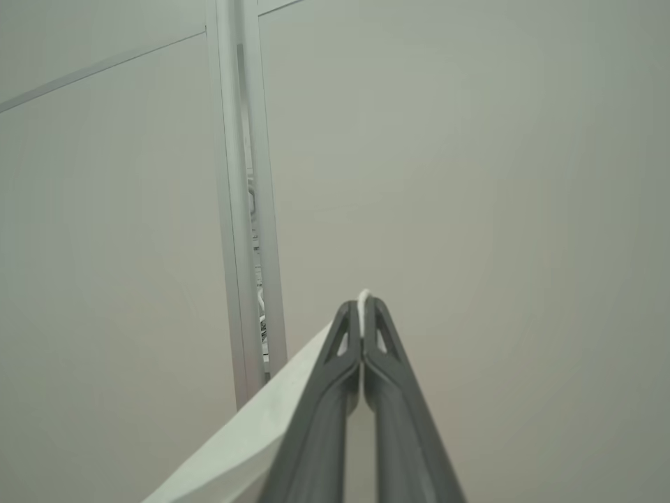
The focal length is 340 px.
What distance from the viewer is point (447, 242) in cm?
31.8

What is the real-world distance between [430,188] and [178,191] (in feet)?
1.03

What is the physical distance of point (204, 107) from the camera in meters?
0.44

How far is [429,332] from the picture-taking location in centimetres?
33.7

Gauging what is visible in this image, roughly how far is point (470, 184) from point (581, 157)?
85 millimetres

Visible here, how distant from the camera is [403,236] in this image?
0.34m

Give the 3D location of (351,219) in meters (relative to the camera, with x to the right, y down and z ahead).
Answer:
(0.016, -0.032, 0.360)

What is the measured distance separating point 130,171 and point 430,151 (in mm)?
395

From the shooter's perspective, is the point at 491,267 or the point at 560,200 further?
the point at 491,267

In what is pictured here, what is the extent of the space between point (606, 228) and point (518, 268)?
0.237 feet

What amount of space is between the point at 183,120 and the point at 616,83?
447 mm

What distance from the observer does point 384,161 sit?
339 mm

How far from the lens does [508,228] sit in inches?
11.53

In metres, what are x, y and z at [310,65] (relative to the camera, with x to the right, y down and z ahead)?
(-0.026, -0.192, 0.374)

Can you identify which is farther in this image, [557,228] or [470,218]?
[470,218]

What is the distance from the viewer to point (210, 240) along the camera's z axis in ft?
1.48

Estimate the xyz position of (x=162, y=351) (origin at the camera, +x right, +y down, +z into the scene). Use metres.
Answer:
(-0.231, 0.135, 0.465)

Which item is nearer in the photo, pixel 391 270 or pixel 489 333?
pixel 489 333

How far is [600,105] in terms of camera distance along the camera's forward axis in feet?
0.83

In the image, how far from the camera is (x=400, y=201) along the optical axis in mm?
334

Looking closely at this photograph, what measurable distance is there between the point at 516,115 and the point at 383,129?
0.12 metres
